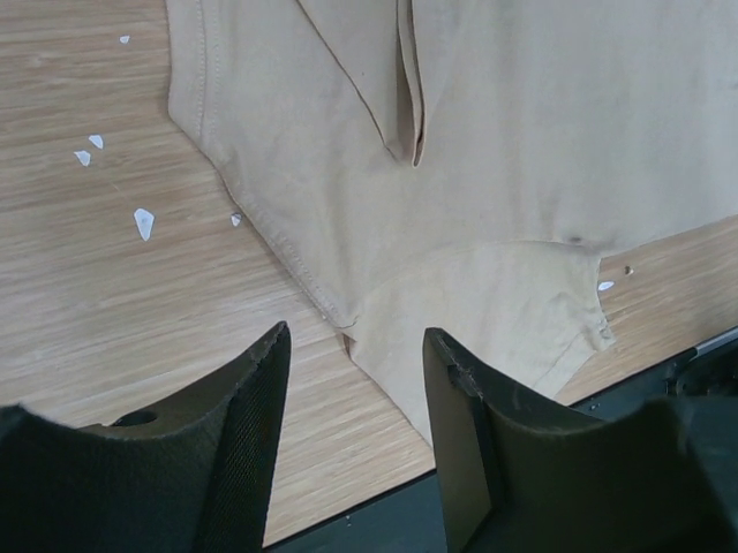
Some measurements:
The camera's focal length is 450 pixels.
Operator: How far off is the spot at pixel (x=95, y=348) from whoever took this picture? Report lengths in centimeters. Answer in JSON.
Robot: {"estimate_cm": 24.0}
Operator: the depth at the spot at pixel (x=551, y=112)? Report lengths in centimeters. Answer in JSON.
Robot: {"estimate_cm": 32.2}
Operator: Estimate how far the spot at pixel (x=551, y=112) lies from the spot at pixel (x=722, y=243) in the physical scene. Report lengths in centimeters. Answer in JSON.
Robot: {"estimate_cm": 24.3}
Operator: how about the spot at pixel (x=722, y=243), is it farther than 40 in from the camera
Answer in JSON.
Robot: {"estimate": false}
